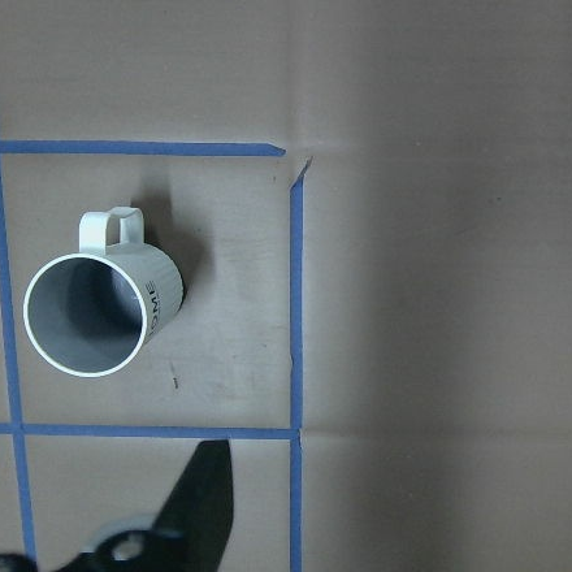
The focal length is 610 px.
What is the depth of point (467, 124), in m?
0.47
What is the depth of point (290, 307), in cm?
49.6
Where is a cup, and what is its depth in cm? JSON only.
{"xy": [96, 302], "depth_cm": 48.7}
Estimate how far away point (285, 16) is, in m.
0.45
